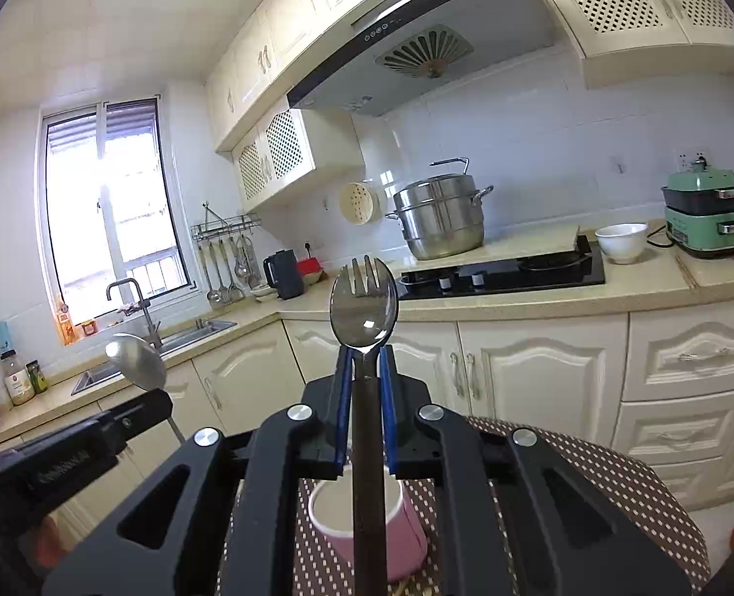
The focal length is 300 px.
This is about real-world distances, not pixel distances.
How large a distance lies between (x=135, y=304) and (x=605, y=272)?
68.90 inches

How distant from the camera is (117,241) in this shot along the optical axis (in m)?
1.223

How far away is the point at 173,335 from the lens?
136.2 centimetres

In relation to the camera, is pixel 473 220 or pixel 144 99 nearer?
pixel 473 220

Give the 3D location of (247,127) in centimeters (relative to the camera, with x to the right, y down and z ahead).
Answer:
(-66.0, -92.9, 138.4)

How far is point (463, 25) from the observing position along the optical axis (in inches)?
23.37

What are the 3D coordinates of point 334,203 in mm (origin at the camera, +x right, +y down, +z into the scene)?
(-181, -523, 1629)

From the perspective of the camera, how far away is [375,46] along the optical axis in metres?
0.653

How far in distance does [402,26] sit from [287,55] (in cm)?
61.1

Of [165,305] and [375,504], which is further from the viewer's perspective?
[165,305]

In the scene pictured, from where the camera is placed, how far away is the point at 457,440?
6.7 centimetres

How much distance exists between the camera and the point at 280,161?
134.5 cm

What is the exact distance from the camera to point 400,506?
0.188m

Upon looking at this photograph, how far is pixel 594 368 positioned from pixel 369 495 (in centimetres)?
63.4

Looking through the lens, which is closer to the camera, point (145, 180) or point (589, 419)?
point (589, 419)

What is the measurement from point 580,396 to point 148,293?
1.961 meters

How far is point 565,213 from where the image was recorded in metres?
0.890

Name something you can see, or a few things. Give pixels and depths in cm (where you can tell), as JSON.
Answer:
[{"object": "brown dotted tablecloth", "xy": [610, 472]}, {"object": "spork", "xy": [364, 305], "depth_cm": 14.3}]
